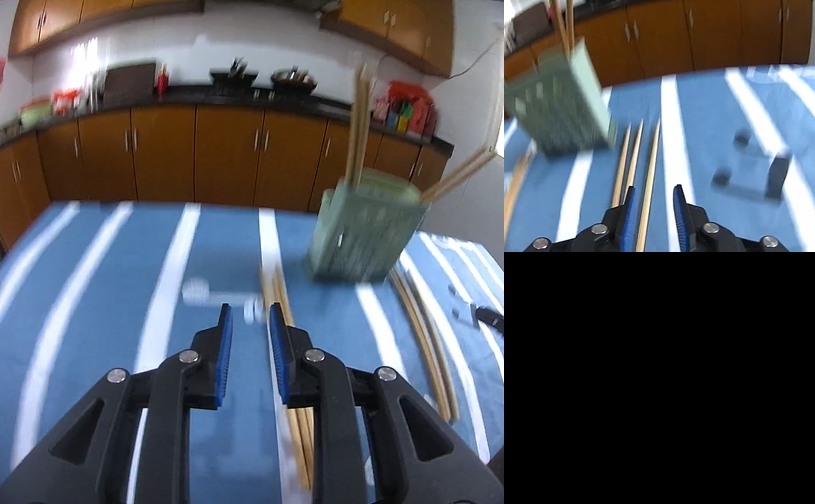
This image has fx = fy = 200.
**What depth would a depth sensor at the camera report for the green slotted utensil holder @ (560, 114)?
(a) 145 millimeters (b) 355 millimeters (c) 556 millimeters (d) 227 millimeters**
d

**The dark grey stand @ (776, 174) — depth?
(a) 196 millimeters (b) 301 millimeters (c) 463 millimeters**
a

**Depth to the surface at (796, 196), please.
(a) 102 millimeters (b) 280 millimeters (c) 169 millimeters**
c

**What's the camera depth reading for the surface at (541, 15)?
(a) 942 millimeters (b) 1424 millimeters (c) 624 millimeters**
b

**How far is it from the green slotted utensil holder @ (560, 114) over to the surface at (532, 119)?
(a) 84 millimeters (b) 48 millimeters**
b

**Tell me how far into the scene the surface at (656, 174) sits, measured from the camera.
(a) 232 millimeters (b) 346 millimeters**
a

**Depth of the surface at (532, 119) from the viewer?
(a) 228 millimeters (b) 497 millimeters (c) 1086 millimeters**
a

